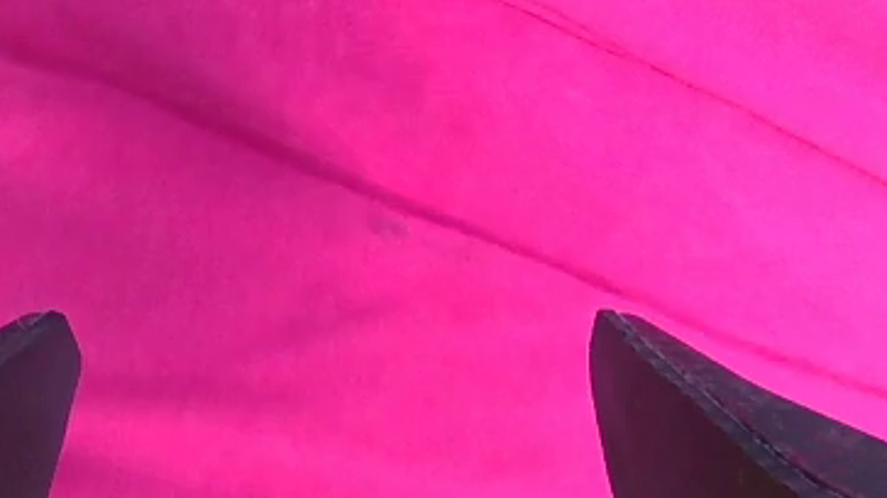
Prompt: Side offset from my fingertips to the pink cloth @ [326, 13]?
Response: left 2 millimeters

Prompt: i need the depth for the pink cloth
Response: 184 millimeters

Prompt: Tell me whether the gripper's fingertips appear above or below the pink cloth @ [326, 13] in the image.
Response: below

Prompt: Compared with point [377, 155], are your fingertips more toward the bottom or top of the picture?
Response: bottom

